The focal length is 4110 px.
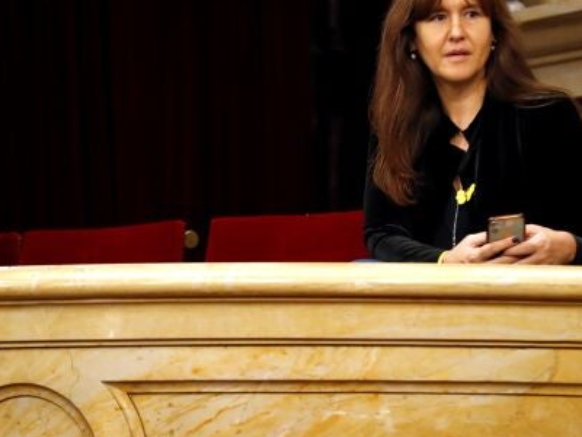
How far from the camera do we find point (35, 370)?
17.9 feet

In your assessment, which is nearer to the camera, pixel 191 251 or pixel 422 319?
pixel 422 319

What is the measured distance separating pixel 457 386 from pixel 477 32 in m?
1.43

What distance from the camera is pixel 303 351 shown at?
537 centimetres

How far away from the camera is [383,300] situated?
537 cm

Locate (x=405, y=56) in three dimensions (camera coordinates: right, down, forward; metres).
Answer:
(0.19, -0.27, 6.86)

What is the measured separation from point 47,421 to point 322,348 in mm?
386

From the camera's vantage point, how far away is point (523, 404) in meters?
5.41

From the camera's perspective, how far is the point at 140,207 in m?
12.3

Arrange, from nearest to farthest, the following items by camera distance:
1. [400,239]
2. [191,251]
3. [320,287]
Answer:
[320,287]
[400,239]
[191,251]

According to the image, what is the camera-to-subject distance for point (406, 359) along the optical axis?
5.38m

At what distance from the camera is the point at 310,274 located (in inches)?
210

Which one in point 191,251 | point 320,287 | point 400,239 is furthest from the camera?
point 191,251

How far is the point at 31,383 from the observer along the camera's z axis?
545cm

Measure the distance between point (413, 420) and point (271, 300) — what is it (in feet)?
0.80

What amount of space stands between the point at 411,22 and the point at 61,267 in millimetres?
1524

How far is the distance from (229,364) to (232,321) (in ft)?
0.19

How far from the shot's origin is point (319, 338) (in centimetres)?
536

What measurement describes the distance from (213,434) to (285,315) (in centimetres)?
18

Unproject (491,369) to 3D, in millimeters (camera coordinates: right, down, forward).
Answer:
(263, 198, 5394)

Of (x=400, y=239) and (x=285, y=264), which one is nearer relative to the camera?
(x=285, y=264)

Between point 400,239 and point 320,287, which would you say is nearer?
point 320,287

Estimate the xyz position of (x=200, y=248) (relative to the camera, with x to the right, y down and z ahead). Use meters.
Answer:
(-0.27, 0.09, 12.19)
